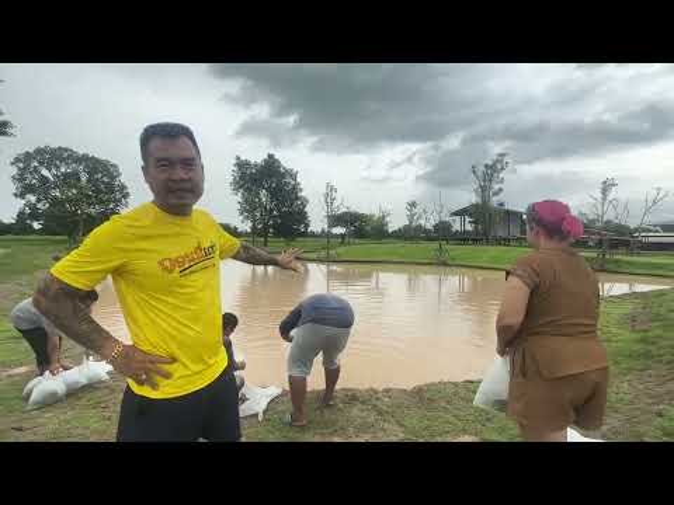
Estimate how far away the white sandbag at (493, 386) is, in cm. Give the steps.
Endpoints: (507, 355), (489, 409)
Real size ≈ 33.6 cm
Size in pixels = √((507 − 489)² + (409 − 355)²) = 57 px
Focal length ≈ 390 px
Distance = focal length × real size / size in pixels = 390 × 33.6 / 57 = 229.9 cm
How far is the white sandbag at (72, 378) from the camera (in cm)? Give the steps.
Endpoints: (68, 369), (78, 390)
Real size ≈ 23.6 cm
Size in pixels = √((78 − 68)² + (390 − 369)²) = 23 px
Distance = focal length × real size / size in pixels = 390 × 23.6 / 23 = 400.2 cm
